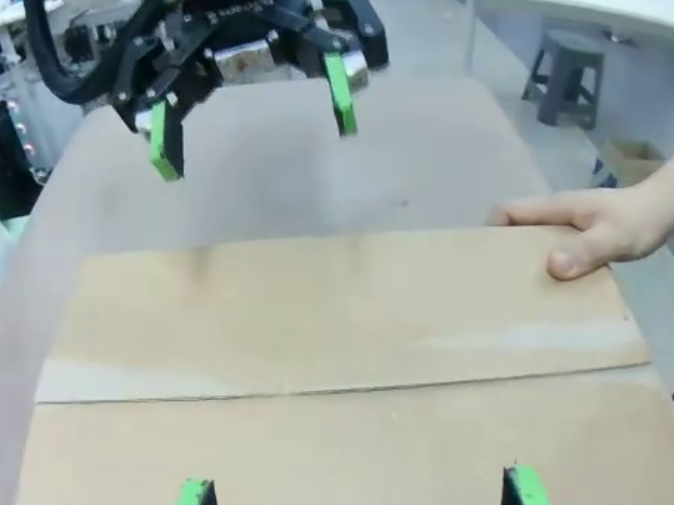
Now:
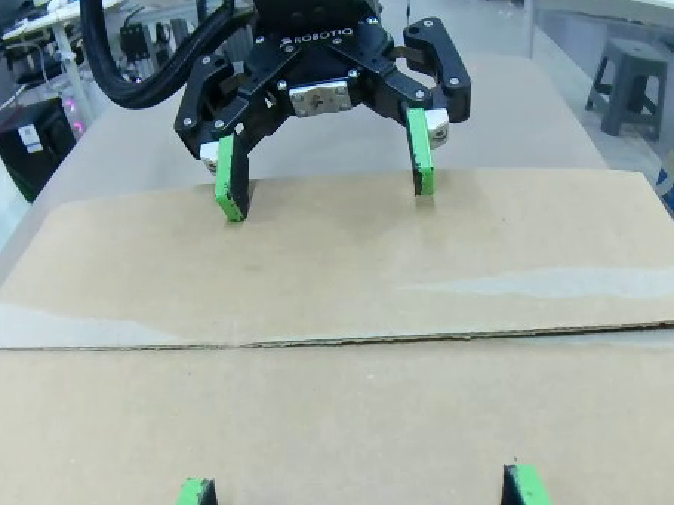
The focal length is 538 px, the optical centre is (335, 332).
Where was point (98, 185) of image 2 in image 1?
[84, 214]
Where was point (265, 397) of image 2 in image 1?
[312, 433]
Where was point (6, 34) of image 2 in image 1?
out of view
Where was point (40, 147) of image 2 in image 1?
out of view
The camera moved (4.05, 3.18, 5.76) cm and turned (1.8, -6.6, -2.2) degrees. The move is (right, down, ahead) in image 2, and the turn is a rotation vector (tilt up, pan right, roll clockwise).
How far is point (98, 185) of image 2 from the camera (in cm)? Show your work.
In image 1: (84, 214)
Lens distortion: too large to triangulate
Estimated depth ≈ 50.7 cm
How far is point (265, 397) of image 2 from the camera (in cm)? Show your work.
In image 1: (312, 433)
Lens distortion: small
Without the rotation = (312, 433) rotated by (-1.8, 6.6, 2.2) degrees = (370, 451)
Disparity in x = 370 − 265 = 105 px
Pixels from centre = 370 − 335 = 35 px
Depth = (focal length × move right − pixels from centre × move ahead) ÷ disparity = (538 × 4.05 − 35 × 5.76) ÷ 105 = (2178.9 − 201.6) ÷ 105 = 1977.3 ÷ 105 = 18.8 cm
